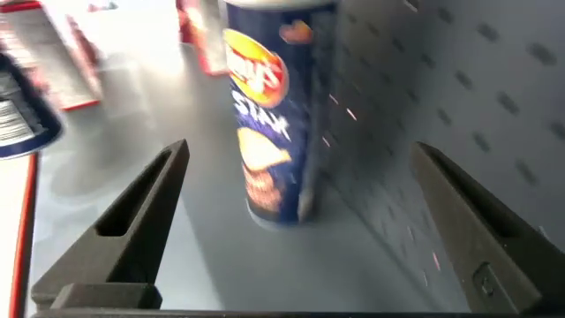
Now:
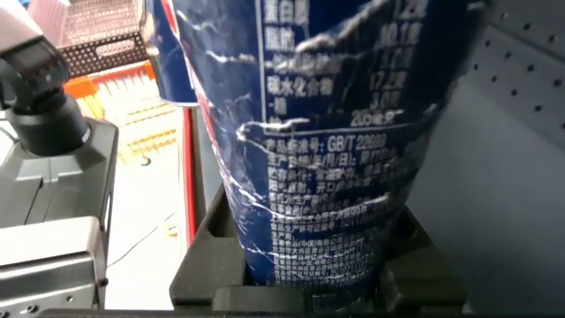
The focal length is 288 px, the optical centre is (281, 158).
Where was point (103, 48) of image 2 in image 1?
out of view
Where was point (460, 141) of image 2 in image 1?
hidden
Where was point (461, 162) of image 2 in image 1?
hidden
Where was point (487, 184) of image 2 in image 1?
hidden
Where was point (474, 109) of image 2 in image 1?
hidden
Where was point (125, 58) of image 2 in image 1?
out of view
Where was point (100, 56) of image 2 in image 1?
out of view
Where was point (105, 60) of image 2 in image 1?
out of view
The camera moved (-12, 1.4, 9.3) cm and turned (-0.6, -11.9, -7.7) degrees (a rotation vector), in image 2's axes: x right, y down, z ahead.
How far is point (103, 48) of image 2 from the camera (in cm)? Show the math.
In image 1: out of view, so can't triangulate
Depth: about 58.1 cm
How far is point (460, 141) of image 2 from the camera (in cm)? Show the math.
In image 1: hidden, so can't triangulate
Depth: about 26.8 cm
